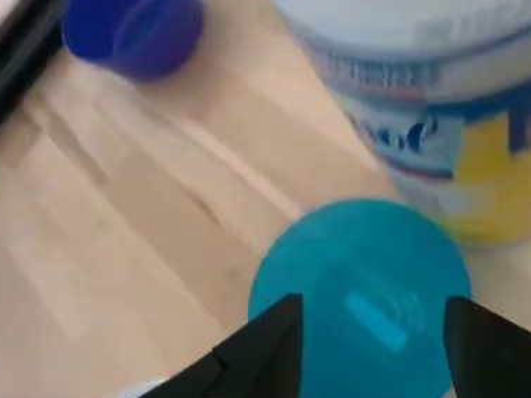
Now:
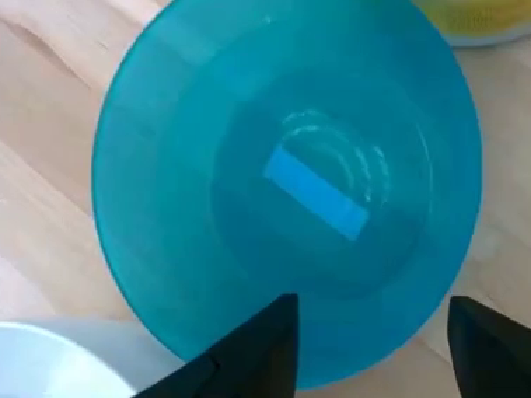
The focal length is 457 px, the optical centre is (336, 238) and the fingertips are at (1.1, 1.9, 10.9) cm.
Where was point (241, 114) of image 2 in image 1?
[329, 268]
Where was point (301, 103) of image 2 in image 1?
[366, 266]
